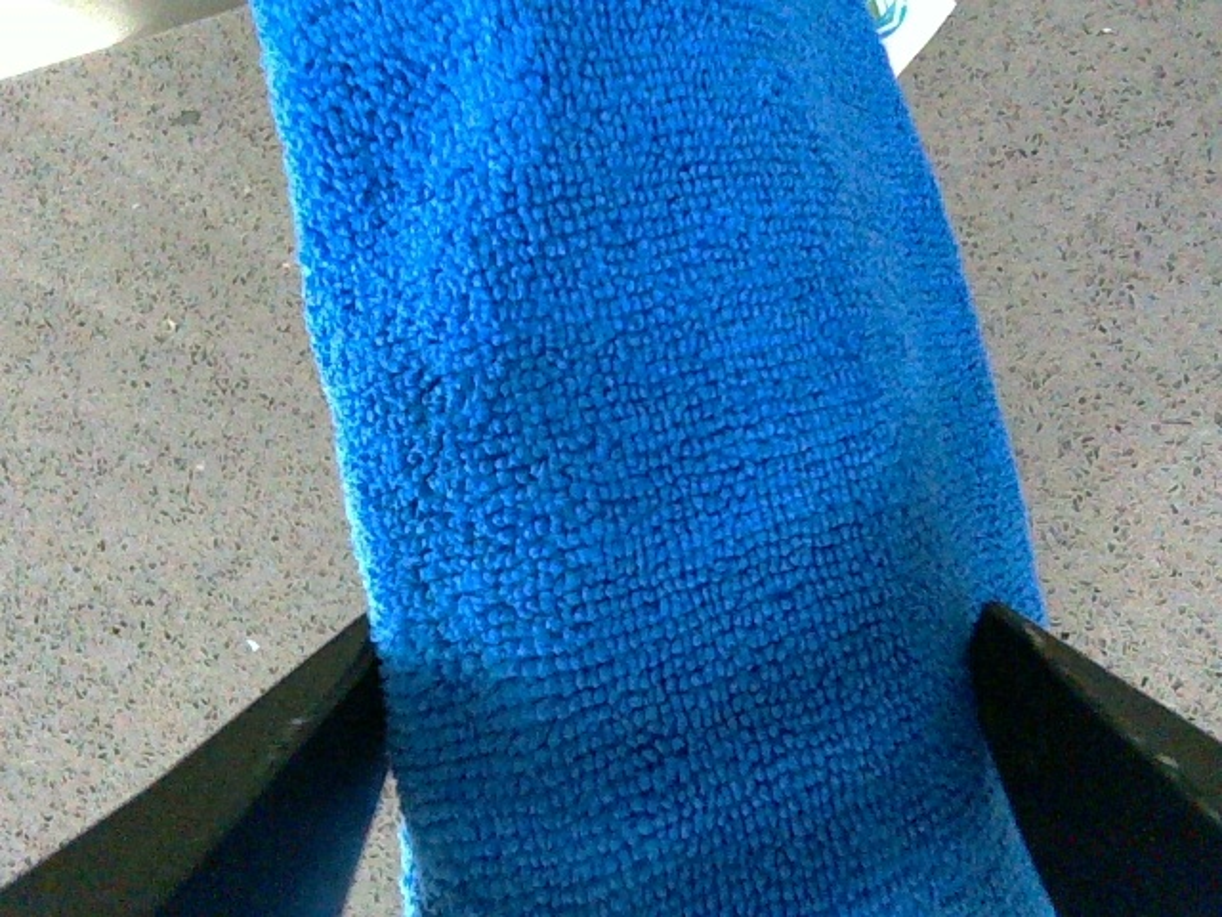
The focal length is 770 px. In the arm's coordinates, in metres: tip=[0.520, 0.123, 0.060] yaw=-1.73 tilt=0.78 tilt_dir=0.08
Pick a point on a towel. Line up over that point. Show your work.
Towel: pixel (650, 423)
Spot straight below the gripper: (677, 630)
Error right in the picture ≈ 0.000 m
Error up in the picture ≈ 0.021 m
Picture right, in the arm's axes = (cos(yaw), sin(yaw)) = (cos(-1.73), sin(-1.73)) = (-0.159, -0.987)
Picture up, in the arm's axes = (-sin(yaw), cos(yaw)) = (0.987, -0.159)
Move = error right · picture right + error up · picture up = 0.000 · (-0.159, -0.987) + 0.021 · (0.987, -0.159) = (0.021, -0.003) m
Goal = tip + move = (0.520, 0.123) + (0.021, -0.003) = (0.541, 0.120) m
Distance to move = √(0.021² + (-0.003)²) = 0.021 m
Lined up before the move (within 0.02 m)? 0.021 ≥ 0.02, so no
